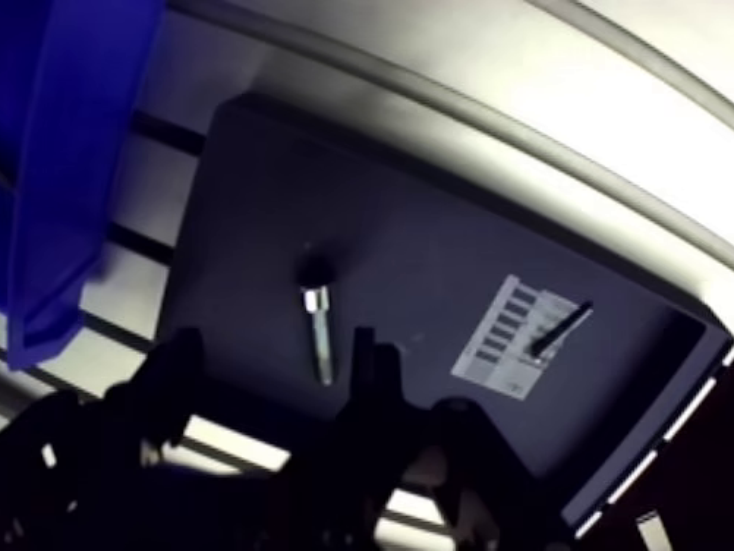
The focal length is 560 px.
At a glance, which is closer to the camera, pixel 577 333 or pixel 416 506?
pixel 577 333

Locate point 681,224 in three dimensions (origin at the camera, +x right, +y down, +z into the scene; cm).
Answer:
(13.0, -2.2, 20.6)

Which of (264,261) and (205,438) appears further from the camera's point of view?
(205,438)

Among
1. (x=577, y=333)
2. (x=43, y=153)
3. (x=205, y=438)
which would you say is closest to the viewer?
(x=43, y=153)

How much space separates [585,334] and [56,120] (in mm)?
206

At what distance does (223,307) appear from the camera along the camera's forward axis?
0.732 feet

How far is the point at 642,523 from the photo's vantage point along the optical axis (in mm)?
1582

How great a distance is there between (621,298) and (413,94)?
0.372ft

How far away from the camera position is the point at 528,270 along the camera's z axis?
0.207m

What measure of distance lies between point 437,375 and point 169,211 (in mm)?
129

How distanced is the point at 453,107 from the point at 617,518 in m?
1.832

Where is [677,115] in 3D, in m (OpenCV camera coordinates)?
(0.116, -0.061, 0.182)

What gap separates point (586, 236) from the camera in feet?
0.675

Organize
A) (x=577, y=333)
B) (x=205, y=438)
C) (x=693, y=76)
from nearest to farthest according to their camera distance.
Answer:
(x=693, y=76) → (x=577, y=333) → (x=205, y=438)

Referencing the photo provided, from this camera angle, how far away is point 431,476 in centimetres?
12.5

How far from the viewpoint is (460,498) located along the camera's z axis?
10.9 cm

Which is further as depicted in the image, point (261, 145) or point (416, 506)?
point (416, 506)

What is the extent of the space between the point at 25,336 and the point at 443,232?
15.5 cm

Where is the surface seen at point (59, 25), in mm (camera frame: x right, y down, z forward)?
(-77, -63, 116)

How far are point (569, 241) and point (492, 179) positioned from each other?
0.036 meters

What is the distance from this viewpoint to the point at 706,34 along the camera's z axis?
0.167 metres

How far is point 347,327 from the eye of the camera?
22.3 centimetres

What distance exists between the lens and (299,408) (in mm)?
242
